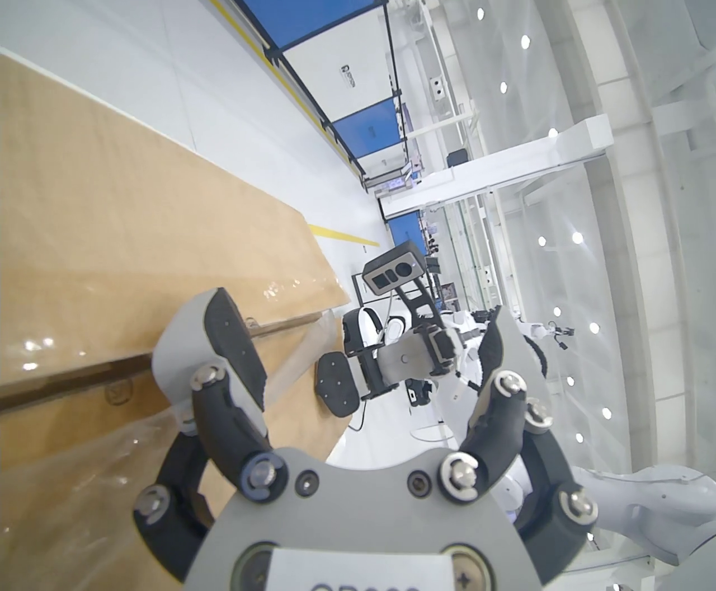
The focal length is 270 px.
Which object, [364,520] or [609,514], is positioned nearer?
[364,520]

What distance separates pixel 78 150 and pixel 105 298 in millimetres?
62

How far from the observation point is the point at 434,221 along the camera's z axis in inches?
269.72

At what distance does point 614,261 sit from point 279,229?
238.62 inches

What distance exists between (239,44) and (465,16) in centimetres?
557.8

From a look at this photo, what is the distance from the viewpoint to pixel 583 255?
4.888 metres

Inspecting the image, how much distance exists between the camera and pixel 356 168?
5.007 meters

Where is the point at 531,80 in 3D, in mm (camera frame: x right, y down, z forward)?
(2977, -3895, 4550)

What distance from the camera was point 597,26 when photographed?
3404mm

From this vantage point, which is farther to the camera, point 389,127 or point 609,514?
point 389,127

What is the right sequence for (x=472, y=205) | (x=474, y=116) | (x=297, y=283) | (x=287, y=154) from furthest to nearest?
(x=472, y=205) → (x=474, y=116) → (x=287, y=154) → (x=297, y=283)

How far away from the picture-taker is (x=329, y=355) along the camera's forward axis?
9.85 inches

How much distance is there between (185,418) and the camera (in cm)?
8.0

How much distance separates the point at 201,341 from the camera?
8.4 centimetres

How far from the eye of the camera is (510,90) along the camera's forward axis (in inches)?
195.12

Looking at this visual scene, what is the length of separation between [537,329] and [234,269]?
2023mm

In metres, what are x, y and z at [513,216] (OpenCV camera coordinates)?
(3.412, -1.833, 6.137)

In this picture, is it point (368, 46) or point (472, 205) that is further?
point (472, 205)

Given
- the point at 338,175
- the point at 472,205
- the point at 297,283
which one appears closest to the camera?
the point at 297,283

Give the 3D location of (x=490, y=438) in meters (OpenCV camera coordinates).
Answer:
(0.031, 0.036, 0.066)

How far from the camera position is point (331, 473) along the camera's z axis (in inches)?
2.40

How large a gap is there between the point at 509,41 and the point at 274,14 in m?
4.799

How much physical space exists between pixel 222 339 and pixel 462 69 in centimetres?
715.6
